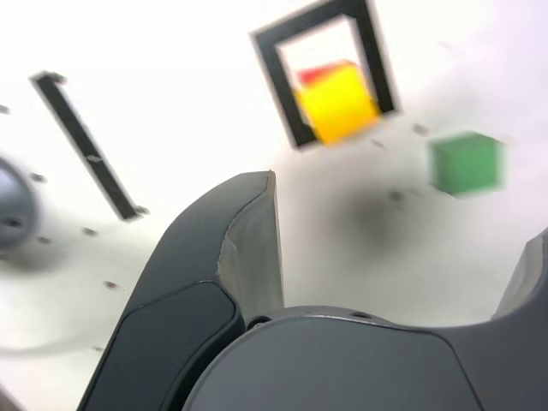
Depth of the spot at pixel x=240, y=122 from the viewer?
The depth is 0.301 m.
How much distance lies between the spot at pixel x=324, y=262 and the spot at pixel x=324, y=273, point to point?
~0.014 m
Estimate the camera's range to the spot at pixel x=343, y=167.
Roughly 0.316 m.
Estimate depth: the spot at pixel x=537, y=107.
The camera is 0.293 m from the spot at pixel x=537, y=107.
